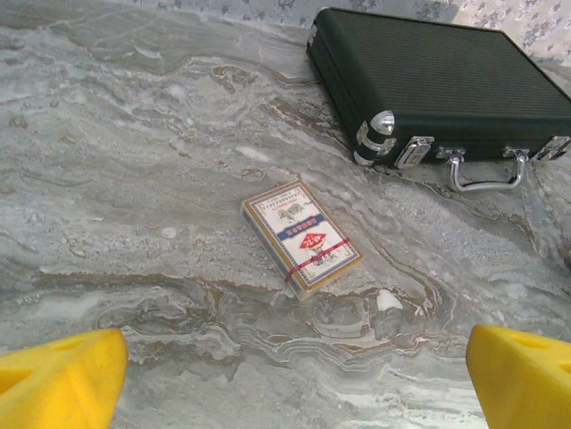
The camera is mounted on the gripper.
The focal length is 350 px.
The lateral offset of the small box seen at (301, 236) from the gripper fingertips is 0.005 m right.
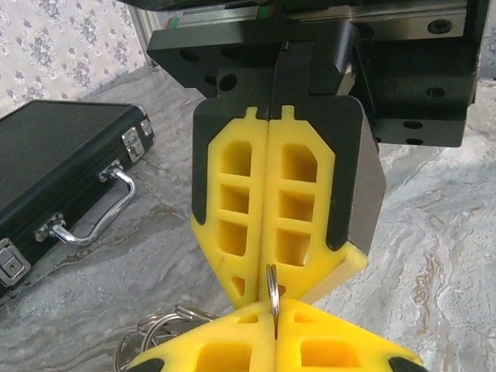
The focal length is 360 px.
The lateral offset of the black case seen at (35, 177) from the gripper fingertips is 0.239 m left.
